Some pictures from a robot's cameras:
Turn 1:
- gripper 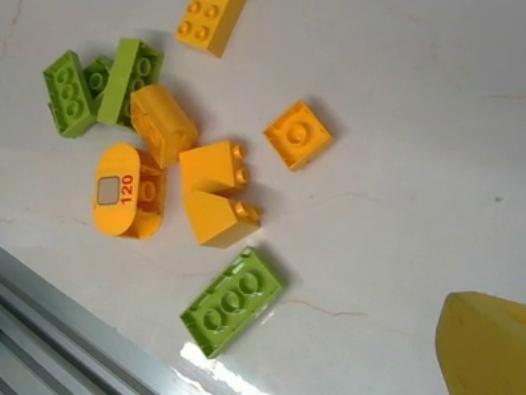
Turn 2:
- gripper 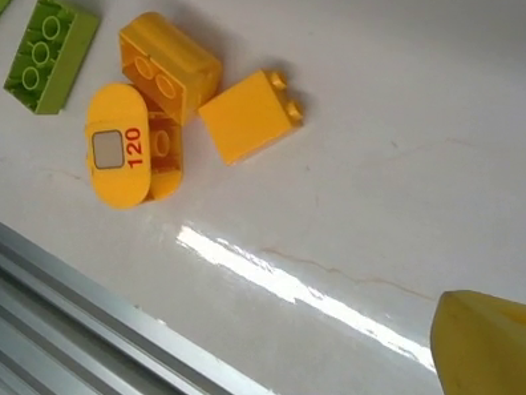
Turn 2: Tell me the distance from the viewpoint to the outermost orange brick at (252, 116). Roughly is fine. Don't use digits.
twenty-four centimetres
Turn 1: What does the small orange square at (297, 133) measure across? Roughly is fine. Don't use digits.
three centimetres
